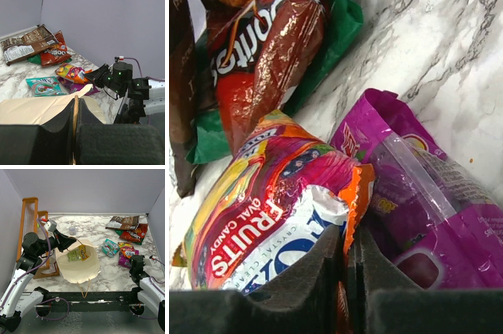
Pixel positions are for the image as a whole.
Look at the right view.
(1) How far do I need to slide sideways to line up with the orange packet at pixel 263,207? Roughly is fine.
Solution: Left: 4 cm.
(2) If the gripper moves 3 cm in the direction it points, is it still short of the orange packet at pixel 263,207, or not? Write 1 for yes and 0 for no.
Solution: 0
